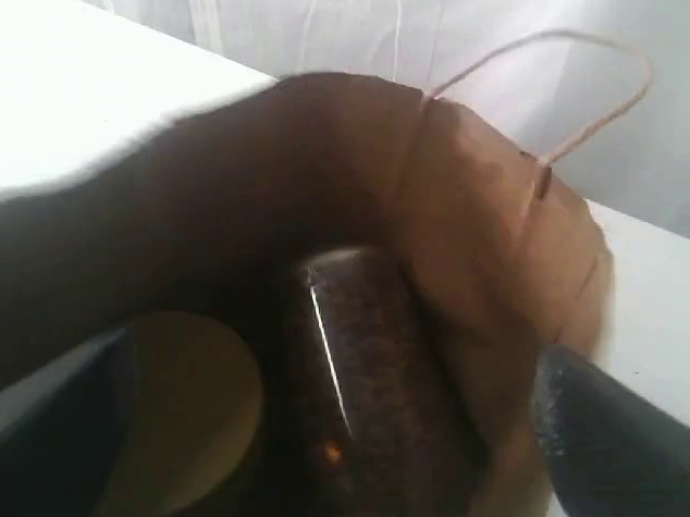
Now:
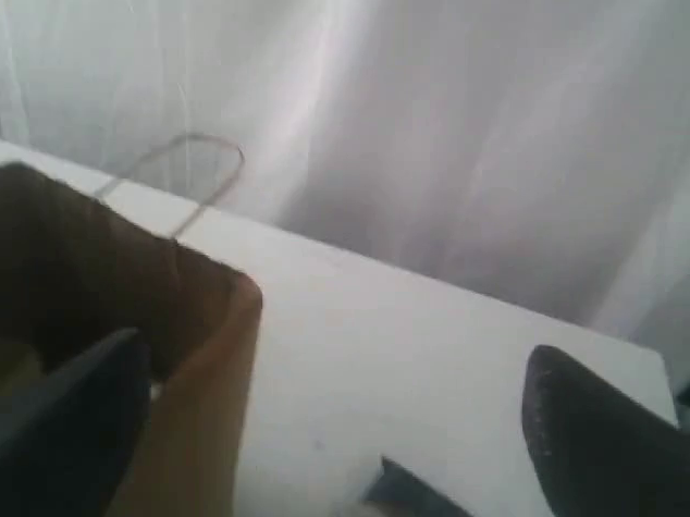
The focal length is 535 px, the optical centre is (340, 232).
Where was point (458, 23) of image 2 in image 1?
out of view
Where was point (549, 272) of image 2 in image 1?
out of view
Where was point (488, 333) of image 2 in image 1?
out of view
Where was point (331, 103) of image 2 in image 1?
out of view
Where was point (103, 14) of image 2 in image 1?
out of view
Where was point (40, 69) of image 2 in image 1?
out of view
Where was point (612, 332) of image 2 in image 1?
out of view
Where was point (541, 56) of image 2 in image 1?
out of view
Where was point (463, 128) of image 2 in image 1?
out of view
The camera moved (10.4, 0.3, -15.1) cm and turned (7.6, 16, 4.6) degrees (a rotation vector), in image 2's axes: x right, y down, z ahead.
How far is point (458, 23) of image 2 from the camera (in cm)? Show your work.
In image 1: out of view, so can't triangulate
Depth ≈ 60.1 cm
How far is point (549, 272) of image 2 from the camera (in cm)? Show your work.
In image 1: out of view, so can't triangulate
Depth ≈ 75.3 cm
